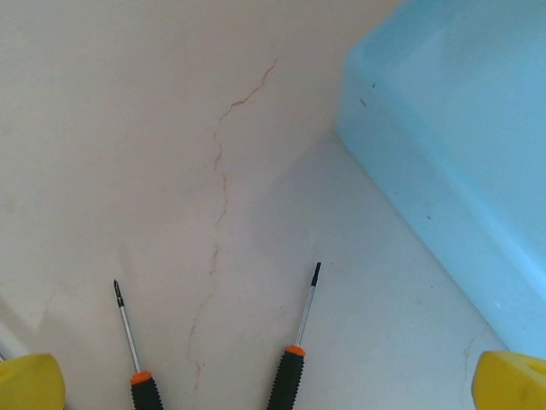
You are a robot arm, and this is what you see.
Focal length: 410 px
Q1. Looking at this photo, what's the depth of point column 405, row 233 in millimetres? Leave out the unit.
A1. 261

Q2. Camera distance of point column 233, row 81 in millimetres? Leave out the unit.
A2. 265

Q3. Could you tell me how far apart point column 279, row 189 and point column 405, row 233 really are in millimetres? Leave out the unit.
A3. 84

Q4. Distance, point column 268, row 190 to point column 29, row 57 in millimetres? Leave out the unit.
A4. 162

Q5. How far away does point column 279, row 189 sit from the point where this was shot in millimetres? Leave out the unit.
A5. 252

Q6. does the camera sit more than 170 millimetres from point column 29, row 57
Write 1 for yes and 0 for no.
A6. 1

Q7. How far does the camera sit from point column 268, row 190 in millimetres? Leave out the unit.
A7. 250

